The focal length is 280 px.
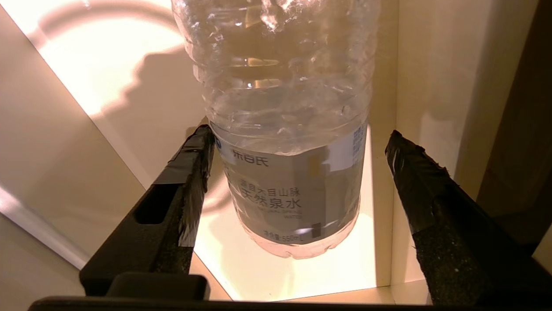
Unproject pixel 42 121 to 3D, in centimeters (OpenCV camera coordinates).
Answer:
(-13.0, -1.9, 15.4)

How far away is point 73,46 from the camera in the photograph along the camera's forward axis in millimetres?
152

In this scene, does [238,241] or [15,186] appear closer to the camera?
[15,186]

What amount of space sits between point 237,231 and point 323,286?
133mm

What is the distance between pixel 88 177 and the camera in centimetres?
17.7

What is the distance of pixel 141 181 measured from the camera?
21.0cm

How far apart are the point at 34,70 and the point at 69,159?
5.2cm

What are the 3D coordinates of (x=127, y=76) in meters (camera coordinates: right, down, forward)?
(-0.086, -0.046, 0.162)

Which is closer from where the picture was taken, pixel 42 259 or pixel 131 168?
pixel 42 259

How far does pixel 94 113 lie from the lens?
179 millimetres

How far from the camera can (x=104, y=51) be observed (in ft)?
0.504

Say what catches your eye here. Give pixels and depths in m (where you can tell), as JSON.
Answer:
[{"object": "bottle", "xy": [292, 190]}, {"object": "drawer floor", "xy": [300, 278], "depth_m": 0.298}]

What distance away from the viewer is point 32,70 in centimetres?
15.0

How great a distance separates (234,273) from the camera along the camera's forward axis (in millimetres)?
288

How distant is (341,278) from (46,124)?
286 mm

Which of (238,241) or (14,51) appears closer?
(14,51)

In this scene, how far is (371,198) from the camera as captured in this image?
0.712 ft

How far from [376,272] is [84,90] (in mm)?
298
